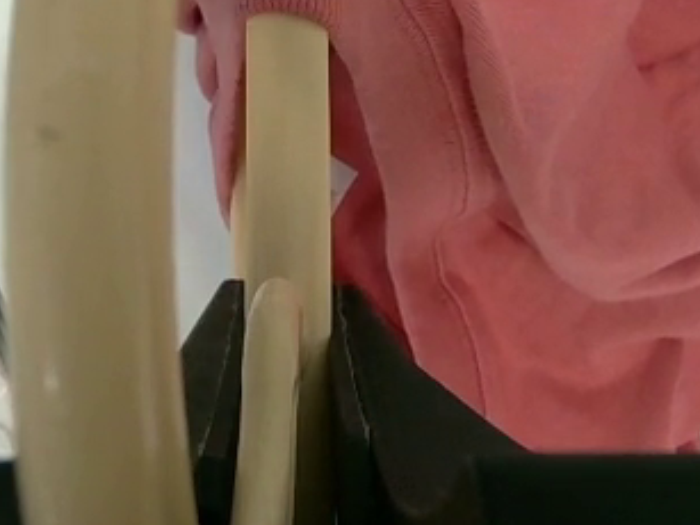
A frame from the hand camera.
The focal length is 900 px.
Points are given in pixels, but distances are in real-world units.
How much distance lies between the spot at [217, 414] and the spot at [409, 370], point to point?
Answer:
24 mm
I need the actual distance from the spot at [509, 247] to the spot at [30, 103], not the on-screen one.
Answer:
192 mm
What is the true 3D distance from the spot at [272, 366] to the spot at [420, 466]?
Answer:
34 mm
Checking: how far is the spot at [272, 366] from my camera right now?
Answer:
108 mm
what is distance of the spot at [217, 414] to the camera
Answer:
93 mm
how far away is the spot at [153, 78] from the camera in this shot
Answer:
50 mm
